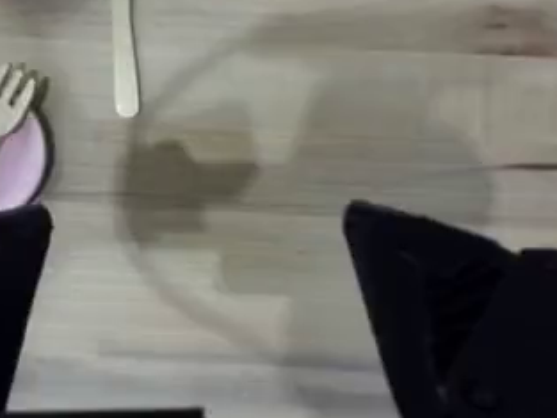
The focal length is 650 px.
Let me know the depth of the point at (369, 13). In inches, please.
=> Somewhere near 13.8 inches.
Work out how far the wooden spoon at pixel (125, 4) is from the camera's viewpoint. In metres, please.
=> 0.337 metres, roughly.
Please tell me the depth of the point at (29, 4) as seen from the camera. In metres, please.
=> 0.337 metres, roughly.
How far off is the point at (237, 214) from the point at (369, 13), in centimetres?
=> Roughly 12.9 centimetres.
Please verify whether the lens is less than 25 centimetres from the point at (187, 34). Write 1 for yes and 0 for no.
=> 0
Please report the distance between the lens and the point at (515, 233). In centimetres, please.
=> Around 37.5 centimetres.
